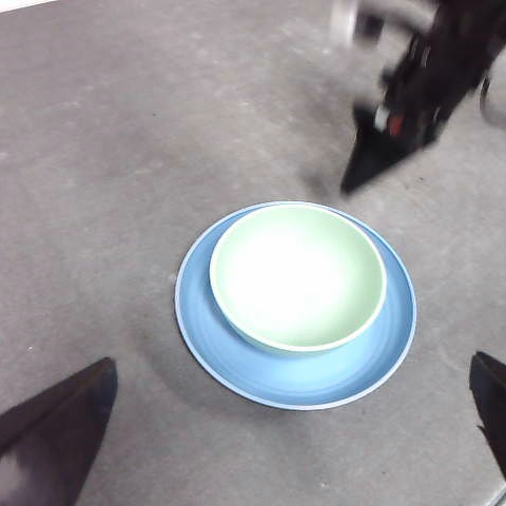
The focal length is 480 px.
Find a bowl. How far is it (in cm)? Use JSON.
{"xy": [298, 274], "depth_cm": 43.5}
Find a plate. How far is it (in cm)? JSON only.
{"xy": [388, 342], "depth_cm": 39.9}
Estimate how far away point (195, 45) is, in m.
0.647
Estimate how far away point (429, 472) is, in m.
0.351
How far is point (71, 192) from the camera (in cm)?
47.3
